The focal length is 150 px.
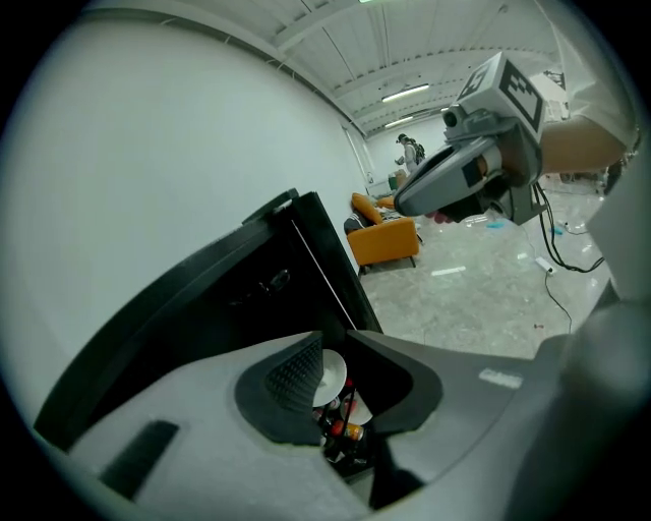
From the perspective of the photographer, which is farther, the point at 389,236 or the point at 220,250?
the point at 389,236

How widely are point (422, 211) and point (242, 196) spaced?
763 mm

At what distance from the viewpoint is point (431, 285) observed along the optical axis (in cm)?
119.0

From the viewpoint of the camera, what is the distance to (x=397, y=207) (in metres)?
0.14

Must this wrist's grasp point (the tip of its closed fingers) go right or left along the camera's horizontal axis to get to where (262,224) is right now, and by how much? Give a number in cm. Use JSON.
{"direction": "left", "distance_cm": 9.9}

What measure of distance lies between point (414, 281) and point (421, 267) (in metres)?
0.23

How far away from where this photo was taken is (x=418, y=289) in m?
1.22

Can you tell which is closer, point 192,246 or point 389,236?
point 192,246

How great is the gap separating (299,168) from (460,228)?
2.07m

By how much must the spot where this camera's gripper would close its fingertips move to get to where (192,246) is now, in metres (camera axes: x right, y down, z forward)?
(-0.486, -0.093, 0.326)

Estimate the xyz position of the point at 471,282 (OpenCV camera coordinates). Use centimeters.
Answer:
(119.2, 20.5, 100.3)

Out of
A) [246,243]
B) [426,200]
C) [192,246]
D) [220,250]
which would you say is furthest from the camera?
[192,246]

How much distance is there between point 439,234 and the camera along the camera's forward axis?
1.75m

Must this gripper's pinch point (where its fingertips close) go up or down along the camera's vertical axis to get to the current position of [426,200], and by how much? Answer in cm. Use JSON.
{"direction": "up", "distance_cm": 10.4}

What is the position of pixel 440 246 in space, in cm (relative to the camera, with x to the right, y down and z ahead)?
(129.6, -12.9, 154.5)

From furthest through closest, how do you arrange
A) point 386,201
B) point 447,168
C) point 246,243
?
1. point 386,201
2. point 246,243
3. point 447,168

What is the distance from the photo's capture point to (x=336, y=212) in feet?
4.94

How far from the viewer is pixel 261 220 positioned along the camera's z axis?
20.0 centimetres

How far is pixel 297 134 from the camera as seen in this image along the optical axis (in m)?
1.15

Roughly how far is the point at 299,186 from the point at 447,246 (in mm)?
1668

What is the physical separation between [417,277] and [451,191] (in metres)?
1.46

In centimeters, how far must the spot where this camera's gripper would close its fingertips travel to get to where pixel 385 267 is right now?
169.5

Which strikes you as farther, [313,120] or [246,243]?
[313,120]

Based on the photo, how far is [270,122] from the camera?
0.87 meters

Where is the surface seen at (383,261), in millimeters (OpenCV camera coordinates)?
(594, 33, 1597)

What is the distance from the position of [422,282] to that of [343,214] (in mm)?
1064

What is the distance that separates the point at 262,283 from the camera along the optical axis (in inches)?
9.98
